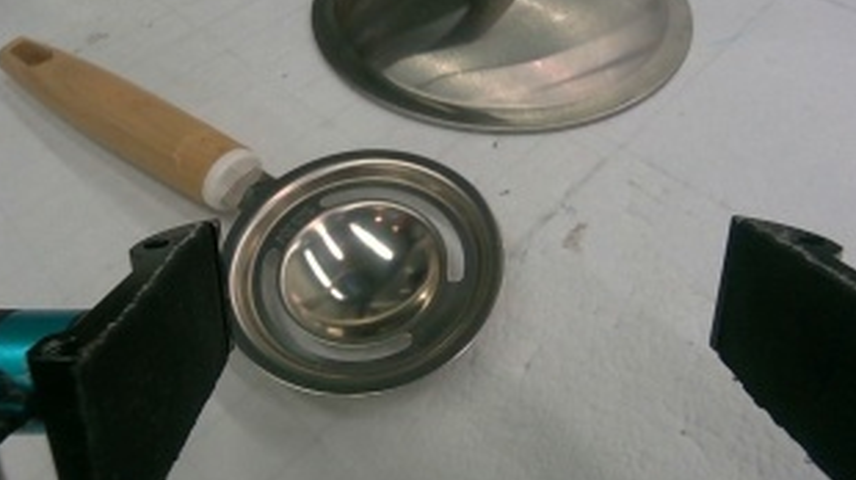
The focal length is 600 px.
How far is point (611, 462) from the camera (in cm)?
12.8
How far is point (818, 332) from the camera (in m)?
0.08
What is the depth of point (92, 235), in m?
0.17
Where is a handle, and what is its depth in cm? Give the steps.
Pixel: (147, 131)
Endpoints: (111, 146), (142, 91)
Size in pixels = sqrt((142 - 111)^2 + (146 - 91)^2) = 63 px
Real size ≈ 2.0 cm
Distance from the camera = focal length * real size / size in pixels = 600 * 2.0 / 63 = 19.0 cm
